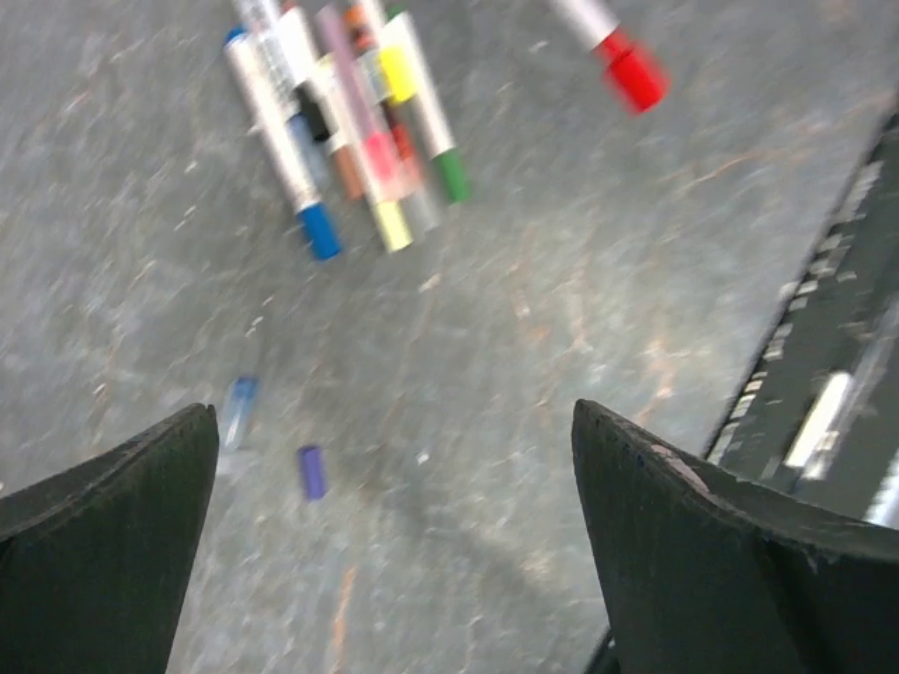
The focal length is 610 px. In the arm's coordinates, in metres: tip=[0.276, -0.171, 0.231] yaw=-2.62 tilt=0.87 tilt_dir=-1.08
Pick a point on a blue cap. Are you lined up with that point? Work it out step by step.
Blue cap: at (313, 216)
Going straight down, the gripper lands at: (385, 365)
Gap right in the image: about -0.041 m
Gap up in the image: about 0.088 m
Image right, in the arm's axes = (cos(yaw), sin(yaw)) = (cos(-2.62), sin(-2.62)) = (-0.867, -0.498)
Image up, in the arm's axes = (-sin(yaw), cos(yaw)) = (0.498, -0.867)
Move = gap right * image right + gap up * image up = -0.041 * (-0.867, -0.498) + 0.088 * (0.498, -0.867) = (0.079, -0.056) m
Target = tip + move = (0.276, -0.171) + (0.079, -0.056) = (0.355, -0.227) m
Distance to move = sqrt(0.079^2 + (-0.056)^2) = 0.097 m
Lined up (within 0.02 m)? 0.097 >= 0.02, so no
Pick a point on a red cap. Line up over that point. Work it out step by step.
Red cap: at (637, 77)
Going straight down, the gripper lands at: (385, 365)
Gap right in the image: about 0.160 m
Gap up in the image: about 0.179 m
Image right, in the arm's axes = (cos(yaw), sin(yaw)) = (cos(-2.62), sin(-2.62)) = (-0.867, -0.498)
Image up, in the arm's axes = (-sin(yaw), cos(yaw)) = (0.498, -0.867)
Move = gap right * image right + gap up * image up = 0.160 * (-0.867, -0.498) + 0.179 * (0.498, -0.867) = (-0.050, -0.235) m
Target = tip + move = (0.276, -0.171) + (-0.050, -0.235) = (0.226, -0.406) m
Distance to move = sqrt((-0.050)^2 + (-0.235)^2) = 0.240 m
Lined up before the move (within 0.02 m)? 0.240 >= 0.02, so no
